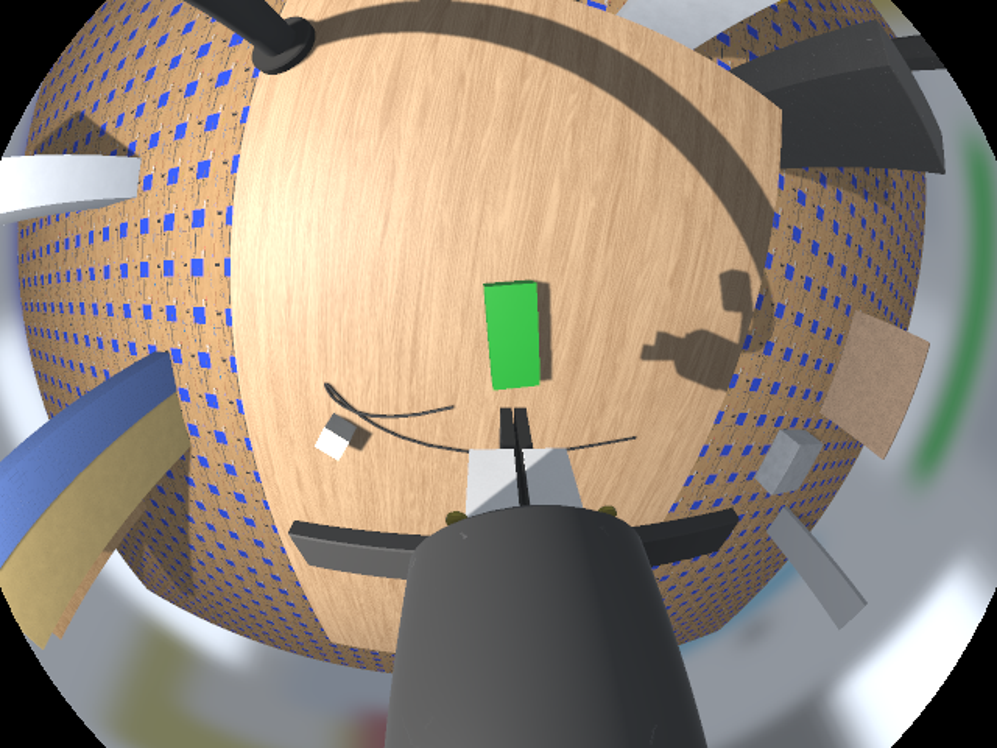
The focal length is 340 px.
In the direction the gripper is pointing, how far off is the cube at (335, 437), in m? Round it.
About 0.22 m.
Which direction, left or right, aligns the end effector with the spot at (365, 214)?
Left.
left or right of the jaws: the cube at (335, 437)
Left.
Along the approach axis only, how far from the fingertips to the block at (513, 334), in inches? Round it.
About 10 in.
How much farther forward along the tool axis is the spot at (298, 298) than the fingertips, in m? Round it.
About 0.27 m.
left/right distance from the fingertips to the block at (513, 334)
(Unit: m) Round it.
0.02 m right.
